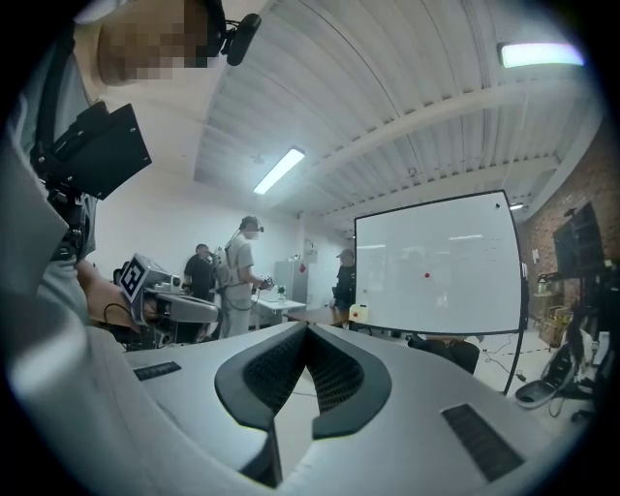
Is point (373, 272) in front of point (262, 148), as seen from the camera?
=> yes
Do you think point (386, 128) or point (384, 280) is closer to the camera?
=> point (384, 280)
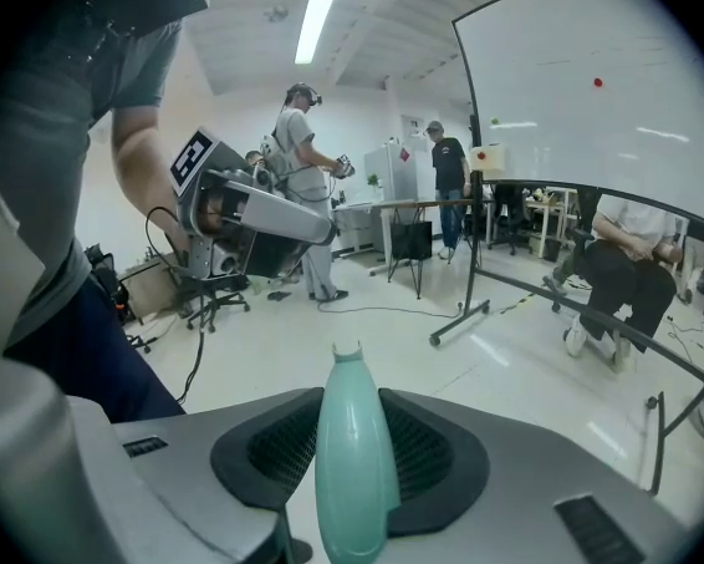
Is point (404, 244) in front of point (190, 181), as seen from the camera?
=> no
Do you think point (361, 242) or point (260, 359) is closer to the camera?
=> point (260, 359)
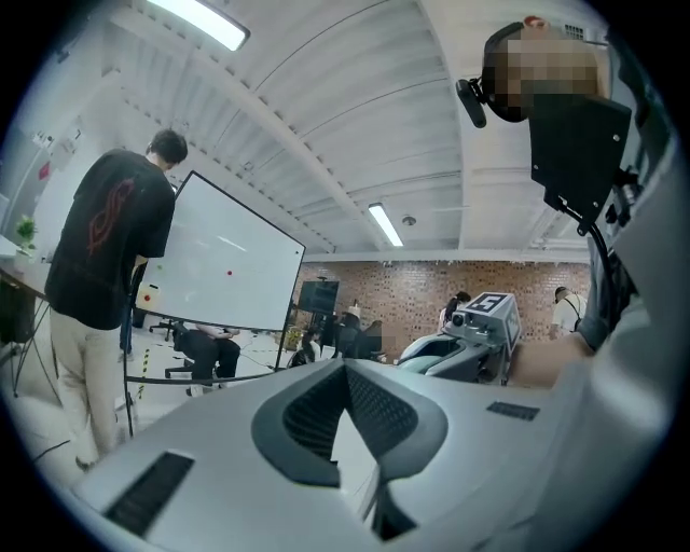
Is point (276, 143) in front of point (325, 218), as seen from the camera?
=> yes
Do you think point (364, 163) or point (238, 341) is closer to the camera?
=> point (364, 163)
